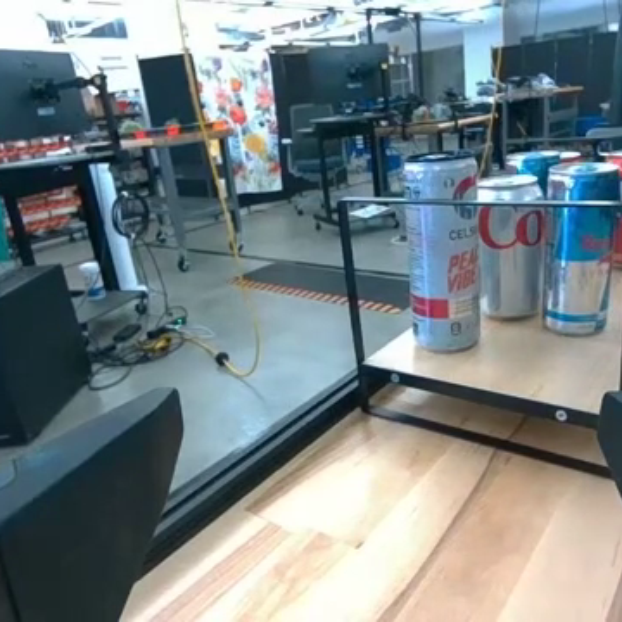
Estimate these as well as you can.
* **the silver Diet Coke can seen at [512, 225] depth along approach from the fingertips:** 38.7 cm
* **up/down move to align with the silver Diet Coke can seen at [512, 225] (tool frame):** 3.5 cm down
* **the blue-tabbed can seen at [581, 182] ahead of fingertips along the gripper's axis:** 35.7 cm
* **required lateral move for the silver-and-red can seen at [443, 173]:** right
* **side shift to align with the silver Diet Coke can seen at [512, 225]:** 13.6 cm right
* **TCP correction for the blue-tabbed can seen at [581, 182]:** 17.9 cm right / 0.5 cm up
